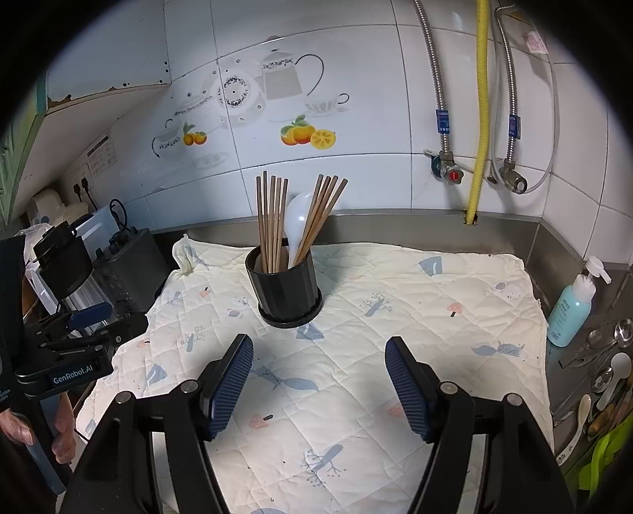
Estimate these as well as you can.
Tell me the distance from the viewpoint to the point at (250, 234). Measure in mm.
about 509 mm
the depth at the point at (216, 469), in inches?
about 8.2 in
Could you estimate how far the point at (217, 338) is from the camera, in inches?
about 15.3 in
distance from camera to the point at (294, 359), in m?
about 0.339 m
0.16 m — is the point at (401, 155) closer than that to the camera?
nope
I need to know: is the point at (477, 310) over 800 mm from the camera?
nope
